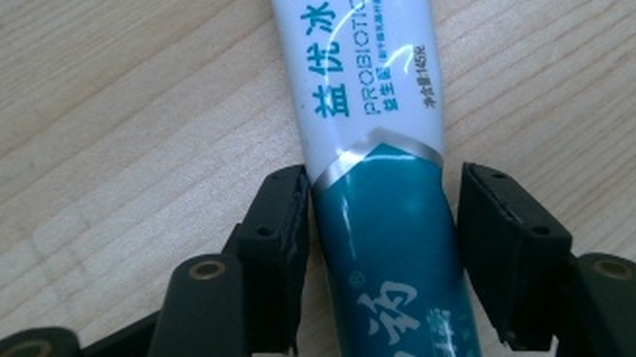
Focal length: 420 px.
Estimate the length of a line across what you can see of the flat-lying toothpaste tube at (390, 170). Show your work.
True size ≈ 2.8 cm
Opposite edges: (313, 182), (441, 163)
Size in pixels = sqrt((441 - 313)^2 + (182 - 163)^2) = 129 px
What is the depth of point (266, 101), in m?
0.117
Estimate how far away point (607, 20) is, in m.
0.117
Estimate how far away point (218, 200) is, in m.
0.116
